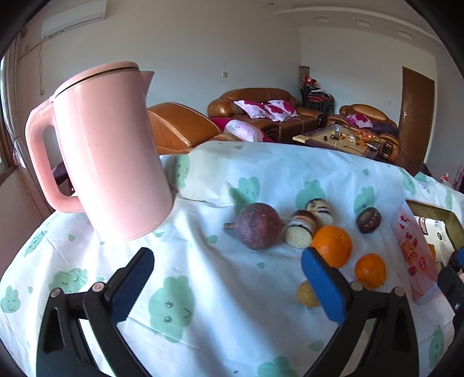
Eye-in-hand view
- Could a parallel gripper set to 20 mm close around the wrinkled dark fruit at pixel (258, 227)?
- No.
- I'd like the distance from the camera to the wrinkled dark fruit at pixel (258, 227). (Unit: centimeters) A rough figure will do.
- 17 cm.
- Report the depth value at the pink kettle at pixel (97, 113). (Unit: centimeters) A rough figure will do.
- 13 cm.
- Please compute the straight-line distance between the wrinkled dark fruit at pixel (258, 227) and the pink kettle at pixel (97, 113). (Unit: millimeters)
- 202 mm.
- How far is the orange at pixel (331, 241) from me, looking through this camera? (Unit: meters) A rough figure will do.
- 0.15 m.
